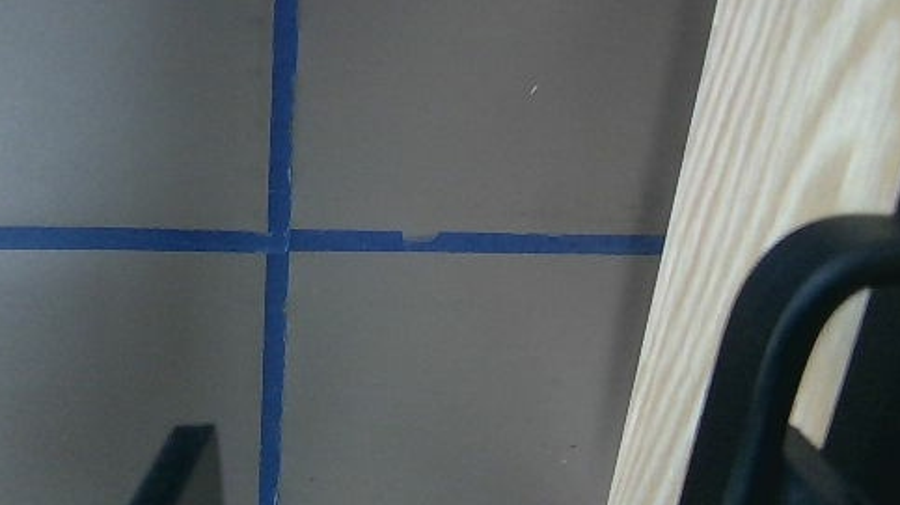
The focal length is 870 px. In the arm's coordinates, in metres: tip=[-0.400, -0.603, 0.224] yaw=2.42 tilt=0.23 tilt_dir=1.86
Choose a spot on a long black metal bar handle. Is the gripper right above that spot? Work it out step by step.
Long black metal bar handle: pixel (839, 256)
Going straight down, the gripper lands at: (352, 160)
Offset right in the picture ~ 0.050 m
Offset up in the picture ~ 0.040 m, after correcting for the viewing angle (in raw pixels, the point is below the landing spot)
Picture right, in the arm's axes = (cos(yaw), sin(yaw)) = (cos(2.42), sin(2.42)) = (-0.751, 0.661)
Picture up, in the arm's axes = (-sin(yaw), cos(yaw)) = (-0.661, -0.751)
Move = offset right * picture right + offset up * picture up = 0.050 * (-0.751, 0.661) + 0.040 * (-0.661, -0.751) = (-0.064, 0.003) m
New position = tip + move = (-0.400, -0.603) + (-0.064, 0.003) = (-0.464, -0.600) m
Distance to move = sqrt((-0.064)**2 + 0.003**2) = 0.064 m
Lined up (within 0.02 m)? 0.064 >= 0.02, so no
